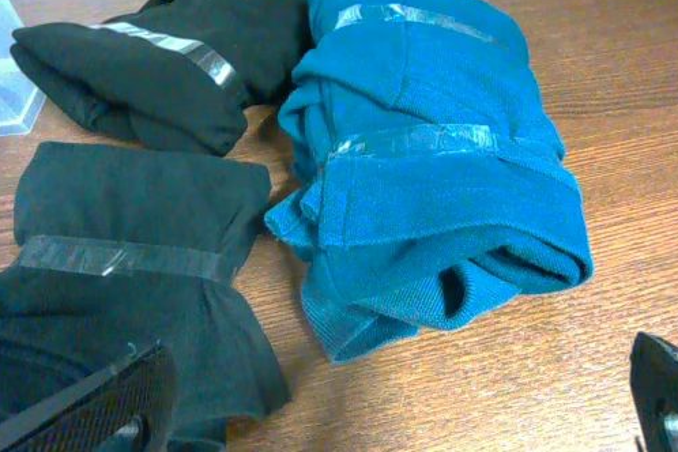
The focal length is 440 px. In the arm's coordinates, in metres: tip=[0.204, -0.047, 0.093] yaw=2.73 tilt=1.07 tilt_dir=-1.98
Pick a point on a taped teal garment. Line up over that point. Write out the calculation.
Taped teal garment: pixel (433, 225)
Where the gripper would land: (383, 443)
Offset right in the picture ≈ 0.018 m
Offset up in the picture ≈ 0.064 m
Picture right, in the arm's axes = (cos(yaw), sin(yaw)) = (cos(2.73), sin(2.73)) = (-0.916, 0.400)
Picture up, in the arm's axes = (-sin(yaw), cos(yaw)) = (-0.400, -0.916)
Move = offset right × picture right + offset up × picture up = 0.018 × (-0.916, 0.400) + 0.064 × (-0.400, -0.916) = (-0.042, -0.051) m
Goal = tip + move = (0.204, -0.047) + (-0.042, -0.051) = (0.162, -0.098) m
Distance to move = √((-0.042)² + (-0.051)²) = 0.066 m
Lined up before moving (within 0.02 m)? 0.066 ≥ 0.02, so no
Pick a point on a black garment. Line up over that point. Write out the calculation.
Black garment: pixel (151, 78)
Where the gripper would land: (383, 443)
Offset right in the picture ≈ -0.123 m
Offset up in the picture ≈ 0.159 m
Picture right, in the arm's axes = (cos(yaw), sin(yaw)) = (cos(2.73), sin(2.73)) = (-0.916, 0.400)
Picture up, in the arm's axes = (-sin(yaw), cos(yaw)) = (-0.400, -0.916)
Move = offset right × picture right + offset up × picture up = -0.123 × (-0.916, 0.400) + 0.159 × (-0.400, -0.916) = (0.049, -0.195) m
Goal = tip + move = (0.204, -0.047) + (0.049, -0.195) = (0.253, -0.242) m
Distance to move = √(0.049² + (-0.195)²) = 0.201 m
Lined up before moving (within 0.02 m)? 0.201 ≥ 0.02, so no
